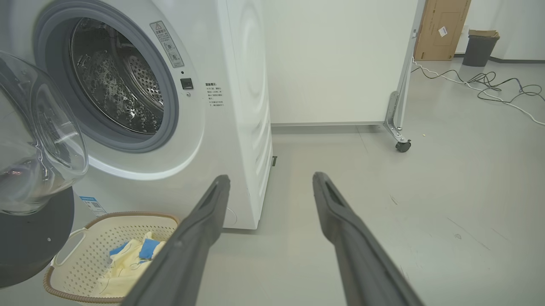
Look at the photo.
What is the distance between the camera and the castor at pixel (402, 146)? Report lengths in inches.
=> 37.3
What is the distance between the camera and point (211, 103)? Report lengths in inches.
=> 16.6
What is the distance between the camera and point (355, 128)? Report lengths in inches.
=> 47.0
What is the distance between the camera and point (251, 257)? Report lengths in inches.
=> 23.6
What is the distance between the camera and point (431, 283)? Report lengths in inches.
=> 19.8
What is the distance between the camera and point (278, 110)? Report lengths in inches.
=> 42.7
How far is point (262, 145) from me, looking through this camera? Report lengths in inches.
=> 28.1
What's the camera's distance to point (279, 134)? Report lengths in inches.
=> 47.1
